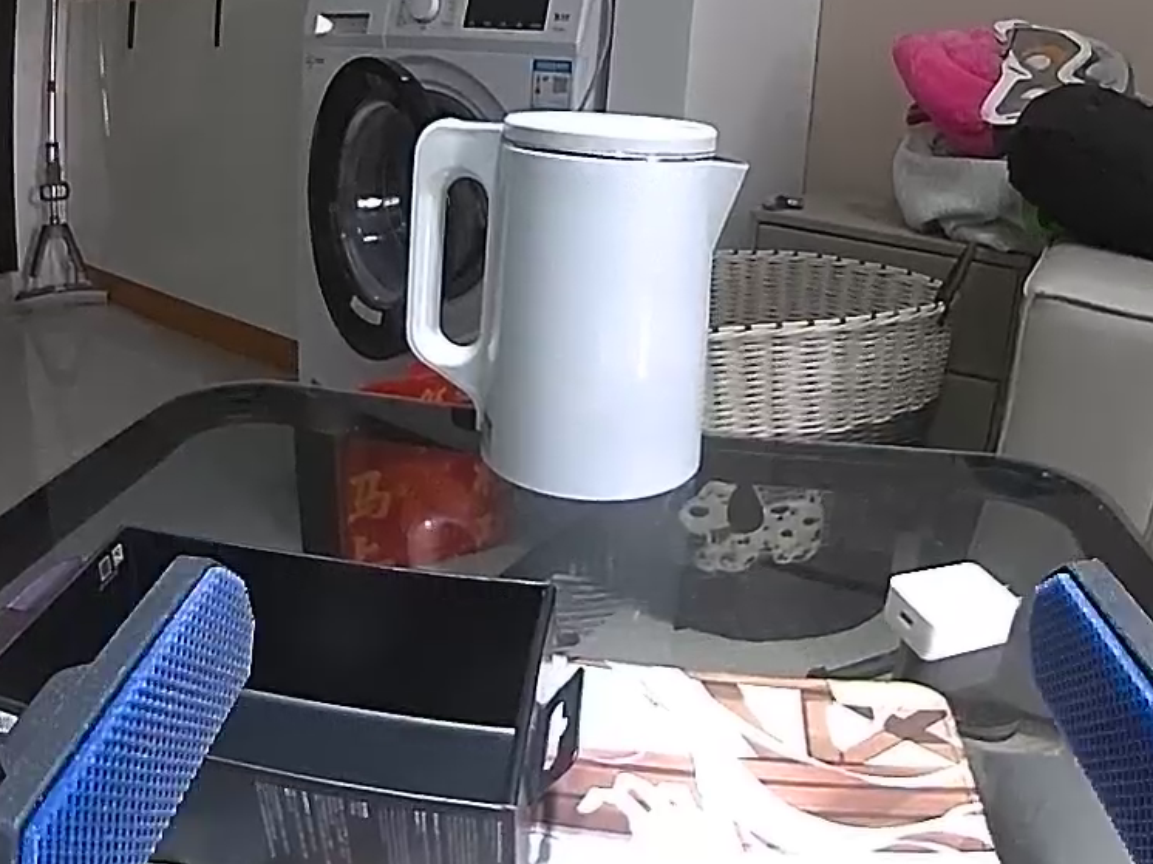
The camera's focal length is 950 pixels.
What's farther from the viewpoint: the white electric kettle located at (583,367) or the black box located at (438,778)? The white electric kettle is further away.
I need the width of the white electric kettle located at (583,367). Best guess: 7.7 inches.
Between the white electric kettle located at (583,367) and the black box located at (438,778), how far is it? About 11.1 inches, straight-line.
